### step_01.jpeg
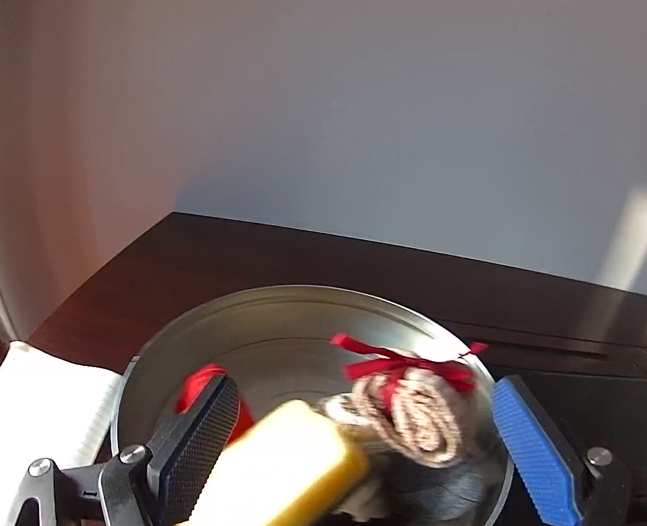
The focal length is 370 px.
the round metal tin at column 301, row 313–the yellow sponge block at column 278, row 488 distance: 0.186 metres
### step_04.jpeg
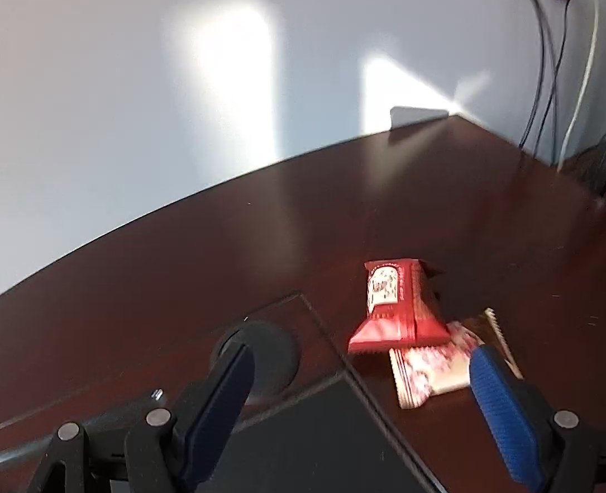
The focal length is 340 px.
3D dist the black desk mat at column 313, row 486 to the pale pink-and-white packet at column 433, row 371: 0.093 metres
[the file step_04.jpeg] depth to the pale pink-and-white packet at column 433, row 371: 0.171 metres
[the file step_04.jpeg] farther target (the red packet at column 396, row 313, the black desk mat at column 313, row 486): the red packet
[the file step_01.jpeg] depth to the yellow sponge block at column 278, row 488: 0.164 metres
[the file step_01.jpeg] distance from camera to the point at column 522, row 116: 0.448 metres
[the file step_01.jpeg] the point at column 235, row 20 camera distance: 0.456 metres
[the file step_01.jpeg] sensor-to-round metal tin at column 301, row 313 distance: 0.335 metres
